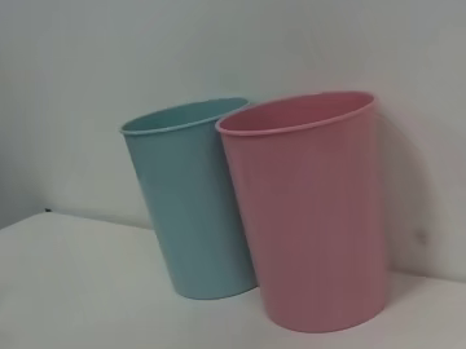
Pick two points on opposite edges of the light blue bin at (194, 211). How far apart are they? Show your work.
Actual size ≈ 26.7 cm
Opposite edges: (182, 104), (216, 299)
Size in pixels = sqrt((216 - 182)^2 + (299 - 104)^2) = 198 px
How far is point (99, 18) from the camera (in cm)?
75.8
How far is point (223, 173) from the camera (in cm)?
57.8
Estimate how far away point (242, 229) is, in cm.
60.8
